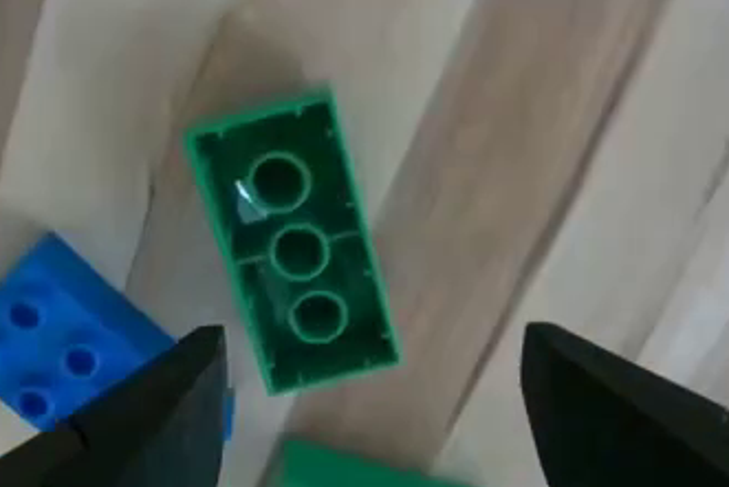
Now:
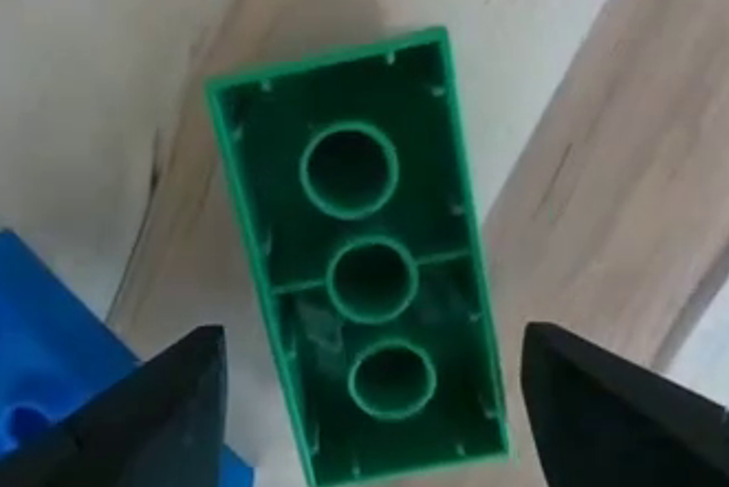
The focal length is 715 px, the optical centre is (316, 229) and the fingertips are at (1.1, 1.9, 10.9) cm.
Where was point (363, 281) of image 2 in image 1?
[294, 253]
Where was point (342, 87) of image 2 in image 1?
[269, 130]
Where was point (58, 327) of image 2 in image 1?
[93, 299]
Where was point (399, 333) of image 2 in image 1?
[320, 286]
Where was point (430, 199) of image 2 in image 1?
[331, 198]
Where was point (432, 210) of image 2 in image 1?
[333, 205]
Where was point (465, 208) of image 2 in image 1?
[354, 203]
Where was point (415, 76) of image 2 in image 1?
[315, 122]
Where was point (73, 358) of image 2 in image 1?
[106, 319]
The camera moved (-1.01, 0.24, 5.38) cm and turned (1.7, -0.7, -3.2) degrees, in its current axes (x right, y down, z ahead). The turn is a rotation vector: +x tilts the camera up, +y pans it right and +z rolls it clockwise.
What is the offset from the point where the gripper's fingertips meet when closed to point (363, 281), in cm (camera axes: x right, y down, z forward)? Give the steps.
Same point in image 1: (294, 253)
Lens distortion: small
With the camera's turn undone = (294, 253) rotated by (-1.7, 0.7, 3.2) degrees = (301, 273)
Parallax in x = 301 − 363 = -62 px
Pixels from centre = 301 − 316 = -15 px
Depth = (focal length × move right − pixels from centre × move ahead) / parallax = (715 × (-1.01) − (-15) × 5.38) / (-62) = (-722.15 − (-80.7)) / (-62) = -641.45 / (-62) = 10.3 cm
Right of the camera = (x − centre x) × depth / focal length = (363 − 316) × 10.3 / 715 = 0.7 cm
Down from the camera = (y − centre y) × depth / focal length = (281 − 229) × 10.3 / 715 = 0.7 cm
From the fingertips = (right, down, depth) − fingertips = (0.7, 0.7, 10.3) − (1.1, 1.9, 10.9) = (-0.4, -1.2, -0.6) cm
If I closed now, would that point be between the fingertips? maybe
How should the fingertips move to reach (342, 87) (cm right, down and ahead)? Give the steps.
Same point in image 1: (269, 130)
Lens distortion: small
With the camera's turn undone = (269, 130) rotated by (-1.7, 0.7, 3.2) degrees = (283, 149)
Parallax in y = 149 − 87 = 62 px
Pixels from centre = 149 − 229 = -80 px
Depth = (focal length × move down − pixels from centre × move ahead) / parallax = (715 × 0.24 − (-80) × 5.38) / 62 = (171.6 − (-430.4)) / 62 = 602 / 62 = 9.7 cm
Right of the camera = (x − centre x) × depth / focal length = (342 − 316) × 9.7 / 715 = 0.4 cm
Down from the camera = (y − centre y) × depth / focal length = (87 − 229) × 9.7 / 715 = -1.9 cm
From the fingertips = (right, down, depth) − fingertips = (0.4, -1.9, 9.7) − (1.1, 1.9, 10.9) = (-0.7, -3.8, -1.2) cm
If I closed now, would that point be between the fingertips? no
